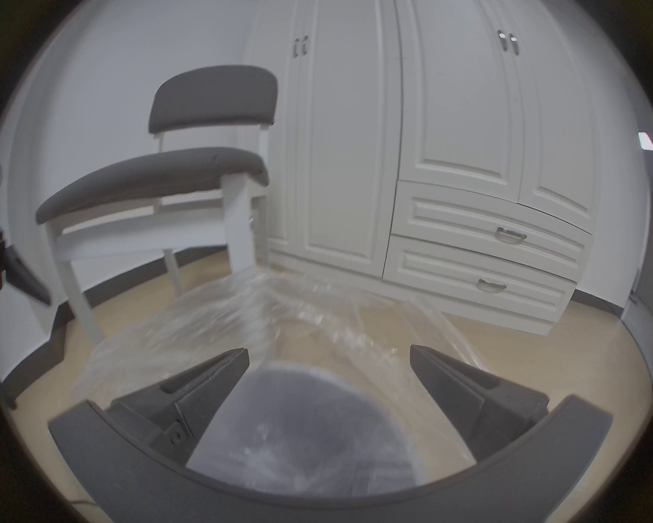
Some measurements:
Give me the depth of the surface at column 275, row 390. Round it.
0.14 m
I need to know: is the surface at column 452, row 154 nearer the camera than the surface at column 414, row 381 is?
no
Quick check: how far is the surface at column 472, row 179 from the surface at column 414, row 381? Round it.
0.59 m
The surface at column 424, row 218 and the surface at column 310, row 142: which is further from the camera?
the surface at column 310, row 142
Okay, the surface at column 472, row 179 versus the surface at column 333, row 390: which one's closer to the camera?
the surface at column 333, row 390
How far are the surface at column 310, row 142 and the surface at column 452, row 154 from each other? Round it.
0.50 m
